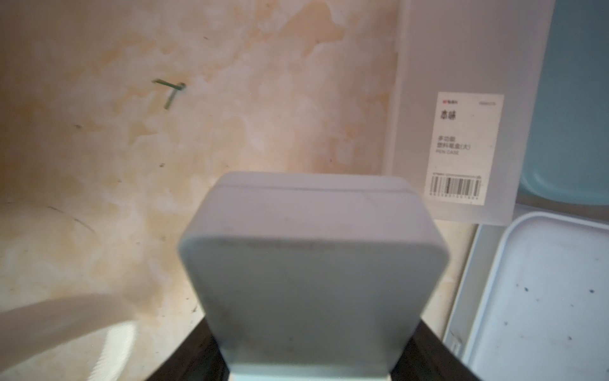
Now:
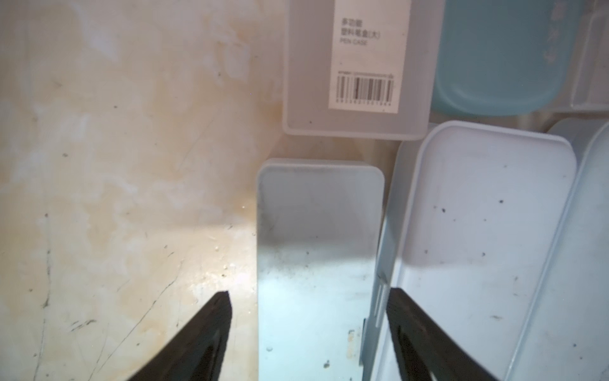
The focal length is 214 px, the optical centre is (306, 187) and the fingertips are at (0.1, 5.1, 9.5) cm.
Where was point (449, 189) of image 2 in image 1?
[533, 271]
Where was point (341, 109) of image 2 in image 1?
[434, 200]
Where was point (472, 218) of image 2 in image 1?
[558, 300]
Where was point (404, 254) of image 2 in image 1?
[483, 321]
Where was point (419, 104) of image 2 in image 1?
[504, 199]
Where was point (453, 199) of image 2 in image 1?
[537, 280]
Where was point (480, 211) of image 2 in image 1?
[567, 296]
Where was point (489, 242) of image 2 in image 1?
[576, 327]
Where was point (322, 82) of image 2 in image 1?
[419, 179]
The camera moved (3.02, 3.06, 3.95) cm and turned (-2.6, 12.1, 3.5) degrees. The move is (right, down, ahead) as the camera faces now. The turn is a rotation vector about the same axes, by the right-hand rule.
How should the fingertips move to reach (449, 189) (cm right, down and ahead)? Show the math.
Same point in image 1: (533, 271)
Lens distortion: small, but non-square pixels can throw off triangulation
Estimated depth ~ 10.4 cm
Right of the camera = (x - centre x) * depth / focal length = (449 - 306) * 10.4 / 214 = 6.9 cm
Down from the camera = (y - centre y) * depth / focal length = (189 - 187) * 10.4 / 214 = 0.1 cm
Offset = (right, down, depth) - fingertips = (6.9, 0.1, 10.4) - (0.1, 5.1, 9.5) = (6.8, -5.0, 0.9) cm
Would closing now pinch that exact spot? no
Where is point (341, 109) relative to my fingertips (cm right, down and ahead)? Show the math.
Same point in image 1: (434, 200)
Lens distortion: small, but non-square pixels can throw off triangulation
Estimated depth ~ 9.9 cm
Right of the camera ~ 1.6 cm
Down from the camera ~ -3.4 cm
Offset = (right, down, depth) - fingertips = (1.6, -3.4, 9.9) - (0.1, 5.1, 9.5) = (1.5, -8.5, 0.4) cm
Would closing now pinch that exact spot? no
